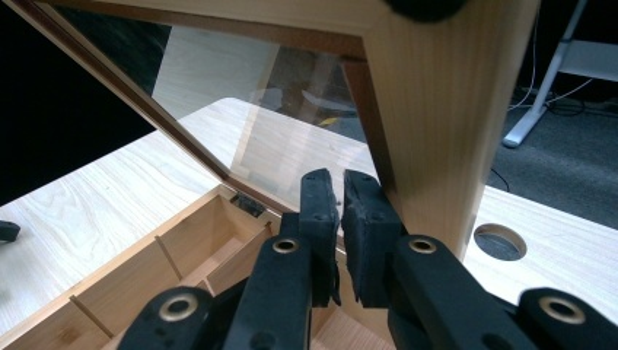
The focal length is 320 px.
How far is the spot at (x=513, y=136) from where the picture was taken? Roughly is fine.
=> 154 centimeters
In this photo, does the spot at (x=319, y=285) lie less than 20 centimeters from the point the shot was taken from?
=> Yes
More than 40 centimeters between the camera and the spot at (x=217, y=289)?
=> No
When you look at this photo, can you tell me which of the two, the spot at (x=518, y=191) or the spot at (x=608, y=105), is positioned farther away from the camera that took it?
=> The spot at (x=608, y=105)
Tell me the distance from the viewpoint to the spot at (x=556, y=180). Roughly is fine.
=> 135 centimeters
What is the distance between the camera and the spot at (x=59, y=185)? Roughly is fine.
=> 46 centimeters
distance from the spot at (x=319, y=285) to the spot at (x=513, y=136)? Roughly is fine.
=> 179 centimeters
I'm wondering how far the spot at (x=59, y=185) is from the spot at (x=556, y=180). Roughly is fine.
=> 169 centimeters
